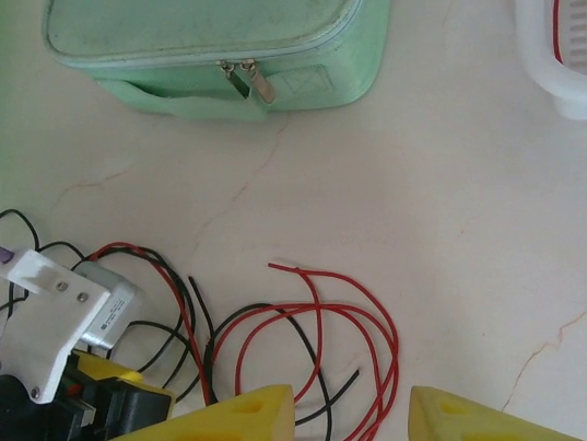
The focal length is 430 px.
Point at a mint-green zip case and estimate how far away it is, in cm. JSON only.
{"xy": [236, 55], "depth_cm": 27.8}
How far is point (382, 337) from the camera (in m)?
0.31
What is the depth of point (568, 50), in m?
0.30
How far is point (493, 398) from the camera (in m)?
0.28
